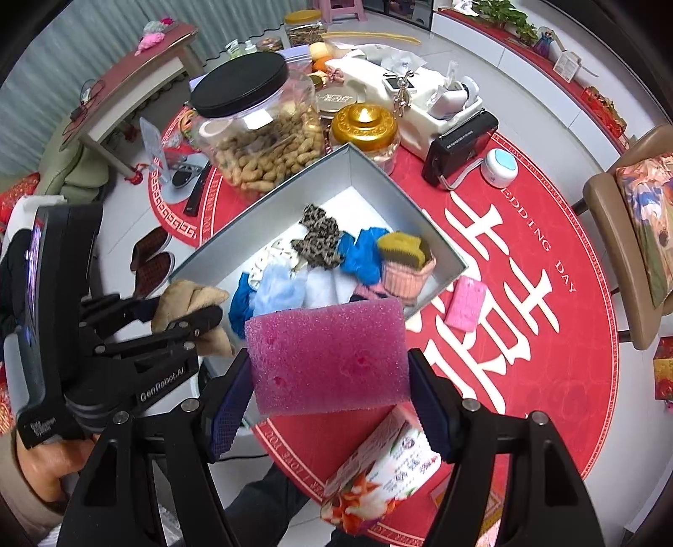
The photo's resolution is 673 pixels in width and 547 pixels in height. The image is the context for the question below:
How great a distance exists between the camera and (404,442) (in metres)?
0.21

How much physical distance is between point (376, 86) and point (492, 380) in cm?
46.4

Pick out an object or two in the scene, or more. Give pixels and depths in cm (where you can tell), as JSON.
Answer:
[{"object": "pink foam sponge", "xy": [328, 354], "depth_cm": 10.3}, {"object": "small pink cloth", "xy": [465, 303], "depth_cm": 30.5}, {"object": "printed carton", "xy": [379, 471], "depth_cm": 21.0}, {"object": "tan sock", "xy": [189, 303], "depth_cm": 17.6}, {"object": "black radio", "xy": [461, 147], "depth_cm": 28.6}, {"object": "chair", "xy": [631, 236]}]

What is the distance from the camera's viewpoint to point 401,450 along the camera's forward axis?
213 millimetres

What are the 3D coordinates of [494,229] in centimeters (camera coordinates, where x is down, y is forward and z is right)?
(-9.1, 33.9, 25.7)

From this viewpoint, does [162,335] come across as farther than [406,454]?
No

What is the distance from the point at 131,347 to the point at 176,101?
6.347 feet

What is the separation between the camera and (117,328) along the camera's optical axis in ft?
0.49

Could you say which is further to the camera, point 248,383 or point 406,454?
point 406,454

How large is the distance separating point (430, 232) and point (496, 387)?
9.53 inches

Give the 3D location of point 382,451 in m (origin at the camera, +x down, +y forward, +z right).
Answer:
(0.170, 0.226, 0.054)

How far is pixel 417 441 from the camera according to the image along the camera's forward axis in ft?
0.70

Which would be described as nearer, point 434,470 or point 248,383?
point 248,383

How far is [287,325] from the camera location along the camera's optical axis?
10.6 centimetres

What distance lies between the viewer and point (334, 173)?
32.0cm

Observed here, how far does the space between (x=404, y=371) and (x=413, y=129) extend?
360 mm

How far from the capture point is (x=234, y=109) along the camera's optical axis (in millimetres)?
190

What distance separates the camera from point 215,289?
0.19m
